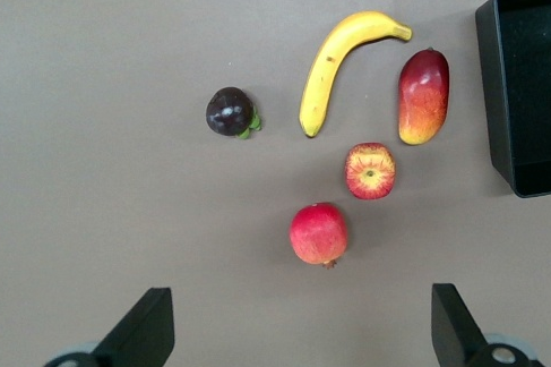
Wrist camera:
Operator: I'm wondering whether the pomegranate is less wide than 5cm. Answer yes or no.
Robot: No
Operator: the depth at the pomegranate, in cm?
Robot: The camera's distance to the pomegranate comes out to 55.2cm.
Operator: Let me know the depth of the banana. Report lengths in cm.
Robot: The camera sees the banana at a depth of 54.1cm.
